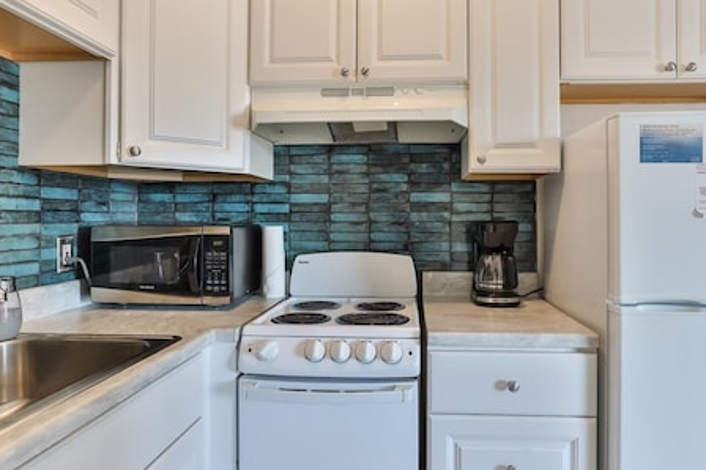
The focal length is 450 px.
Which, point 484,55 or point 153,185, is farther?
point 153,185

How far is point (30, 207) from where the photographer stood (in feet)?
5.25

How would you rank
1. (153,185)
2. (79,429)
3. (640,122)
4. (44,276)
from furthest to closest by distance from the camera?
1. (153,185)
2. (44,276)
3. (640,122)
4. (79,429)

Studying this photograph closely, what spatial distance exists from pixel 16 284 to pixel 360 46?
4.64 feet

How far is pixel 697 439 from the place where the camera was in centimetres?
118

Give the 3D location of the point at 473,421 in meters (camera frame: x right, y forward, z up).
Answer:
(0.36, 1.34, -0.56)

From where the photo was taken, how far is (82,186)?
1.83 metres

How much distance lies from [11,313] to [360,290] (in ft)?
3.84

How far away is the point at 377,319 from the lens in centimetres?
155

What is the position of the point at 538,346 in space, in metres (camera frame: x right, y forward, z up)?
(0.56, 1.32, -0.33)

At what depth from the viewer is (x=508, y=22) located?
158cm

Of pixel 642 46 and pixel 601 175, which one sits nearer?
pixel 601 175

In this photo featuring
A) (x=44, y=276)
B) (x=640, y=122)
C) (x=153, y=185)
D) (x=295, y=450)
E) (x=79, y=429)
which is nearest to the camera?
(x=79, y=429)

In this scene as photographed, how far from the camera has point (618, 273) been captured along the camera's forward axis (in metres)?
1.21

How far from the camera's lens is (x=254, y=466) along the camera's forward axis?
1432 millimetres

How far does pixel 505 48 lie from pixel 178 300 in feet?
5.03

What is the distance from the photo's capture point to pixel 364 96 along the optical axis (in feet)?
5.48

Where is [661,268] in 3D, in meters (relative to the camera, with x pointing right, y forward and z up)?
(0.84, 1.18, -0.09)

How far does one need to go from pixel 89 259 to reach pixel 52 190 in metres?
0.29

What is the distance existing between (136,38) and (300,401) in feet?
4.25

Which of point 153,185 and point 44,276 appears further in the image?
point 153,185

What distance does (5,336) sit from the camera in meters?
1.33

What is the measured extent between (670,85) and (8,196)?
2.34 meters
